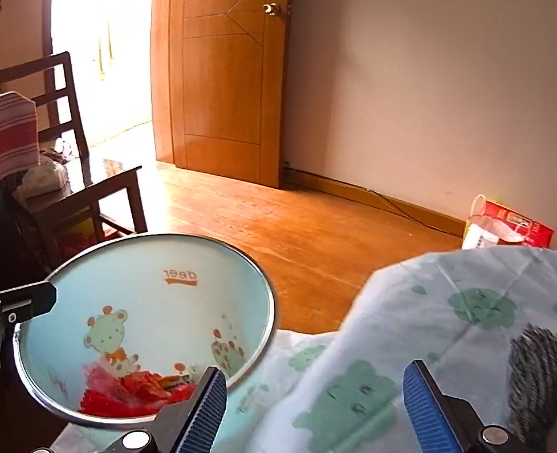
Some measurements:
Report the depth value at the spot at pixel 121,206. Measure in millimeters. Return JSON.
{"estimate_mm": 1628}
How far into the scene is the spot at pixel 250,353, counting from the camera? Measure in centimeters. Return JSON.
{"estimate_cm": 34.1}
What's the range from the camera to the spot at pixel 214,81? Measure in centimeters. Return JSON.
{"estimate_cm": 184.3}
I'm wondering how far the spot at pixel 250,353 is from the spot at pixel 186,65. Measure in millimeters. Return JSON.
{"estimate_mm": 1960}
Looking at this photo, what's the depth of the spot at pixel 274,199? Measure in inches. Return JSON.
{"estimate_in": 71.7}
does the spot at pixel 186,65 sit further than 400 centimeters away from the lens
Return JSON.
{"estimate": false}
